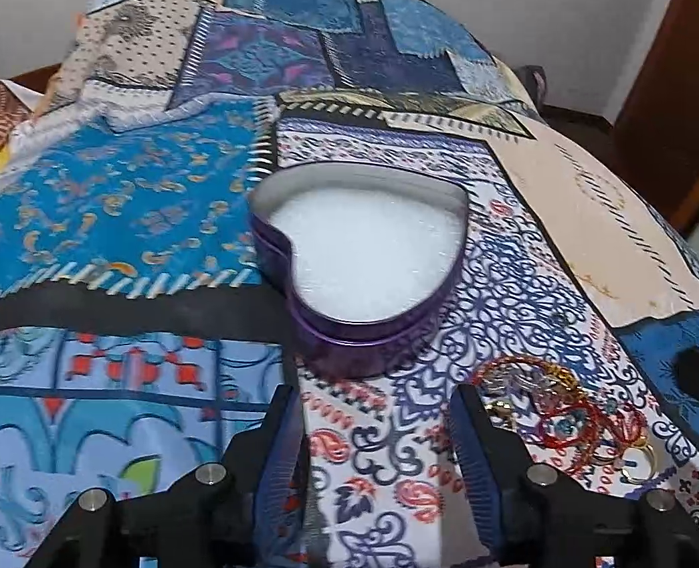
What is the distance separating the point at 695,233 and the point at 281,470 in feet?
4.50

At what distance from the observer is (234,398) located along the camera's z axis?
0.15 metres

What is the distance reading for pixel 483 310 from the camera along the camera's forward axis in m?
0.19

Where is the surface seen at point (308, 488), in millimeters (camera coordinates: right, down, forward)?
(-16, 73, 135)

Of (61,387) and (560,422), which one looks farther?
(560,422)

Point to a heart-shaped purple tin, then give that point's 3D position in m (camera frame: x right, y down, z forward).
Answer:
[362,257], at (0.006, -0.011, 0.173)

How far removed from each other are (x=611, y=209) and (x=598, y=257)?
8.6cm

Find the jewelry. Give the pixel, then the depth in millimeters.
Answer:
(570,424), 147 millimeters

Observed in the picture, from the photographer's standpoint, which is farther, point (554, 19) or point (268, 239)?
point (554, 19)

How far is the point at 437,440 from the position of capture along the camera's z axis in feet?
0.46

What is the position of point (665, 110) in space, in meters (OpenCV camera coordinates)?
(1.466, -0.834, 1.376)

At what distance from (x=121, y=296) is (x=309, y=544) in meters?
0.13

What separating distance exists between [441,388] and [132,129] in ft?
1.23

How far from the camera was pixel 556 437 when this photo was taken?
0.14m

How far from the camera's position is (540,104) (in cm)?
139.9

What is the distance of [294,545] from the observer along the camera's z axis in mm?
119

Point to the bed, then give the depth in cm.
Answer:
[576, 183], 31.2 cm

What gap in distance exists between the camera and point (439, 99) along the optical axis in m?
0.37

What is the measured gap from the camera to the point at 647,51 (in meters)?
1.40

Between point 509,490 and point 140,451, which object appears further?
point 140,451
